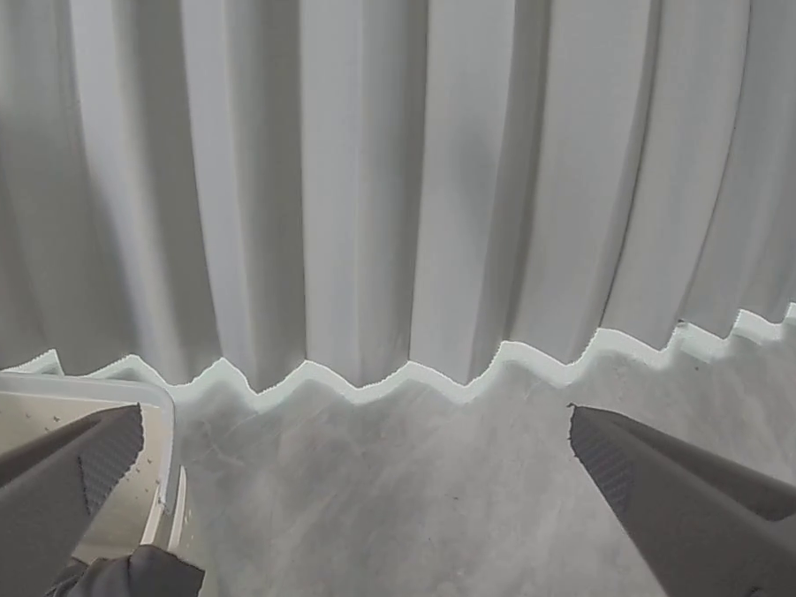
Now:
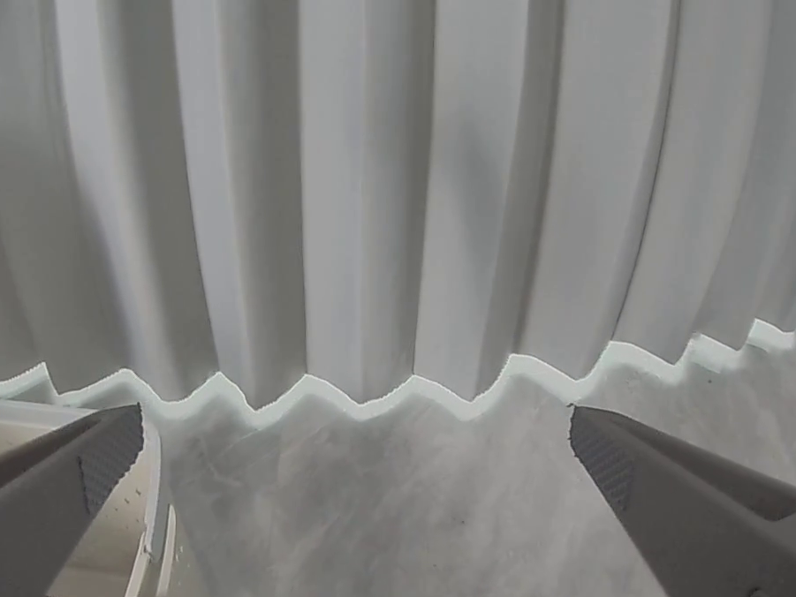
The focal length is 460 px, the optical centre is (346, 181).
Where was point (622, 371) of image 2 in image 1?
[611, 357]
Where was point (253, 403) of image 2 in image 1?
[256, 387]
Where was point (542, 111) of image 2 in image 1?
[529, 108]
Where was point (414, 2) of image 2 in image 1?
[409, 5]
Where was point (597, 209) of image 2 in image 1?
[583, 201]
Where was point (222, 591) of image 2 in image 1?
[225, 563]
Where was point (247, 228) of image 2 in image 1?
[252, 217]
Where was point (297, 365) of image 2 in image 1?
[297, 351]
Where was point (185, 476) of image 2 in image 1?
[191, 455]
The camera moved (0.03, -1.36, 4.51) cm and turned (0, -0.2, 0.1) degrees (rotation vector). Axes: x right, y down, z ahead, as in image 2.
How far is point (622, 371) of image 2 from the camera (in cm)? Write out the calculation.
In image 1: (611, 357)
Lens distortion: too large to triangulate
Depth ≈ 86.6 cm
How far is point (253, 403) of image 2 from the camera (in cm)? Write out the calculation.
In image 1: (256, 387)
Lens distortion: too large to triangulate
Depth ≈ 80.2 cm
